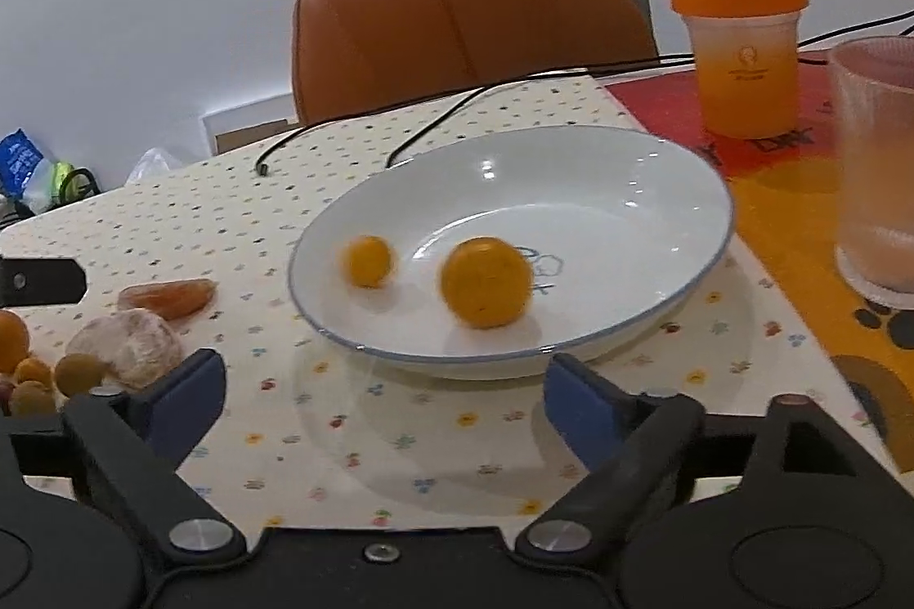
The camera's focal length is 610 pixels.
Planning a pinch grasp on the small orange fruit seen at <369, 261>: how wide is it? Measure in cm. In reality, the small orange fruit seen at <369, 261> is 2.7 cm wide.
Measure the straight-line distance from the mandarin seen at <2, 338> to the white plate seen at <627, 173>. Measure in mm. Straight-line distance, the mandarin seen at <2, 338> to the white plate seen at <627, 173>: 386 mm.
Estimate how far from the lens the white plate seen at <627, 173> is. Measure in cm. Looking through the camera, the white plate seen at <627, 173> is about 30.9 cm away.
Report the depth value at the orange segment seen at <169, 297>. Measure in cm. The distance from the camera to the orange segment seen at <169, 297> is 34.3 cm.
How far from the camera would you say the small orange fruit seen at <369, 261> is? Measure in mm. From the viewpoint of this photo, the small orange fruit seen at <369, 261> is 299 mm away.
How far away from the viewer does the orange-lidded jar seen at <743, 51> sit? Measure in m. The depth of the orange-lidded jar seen at <743, 51> is 0.337 m.
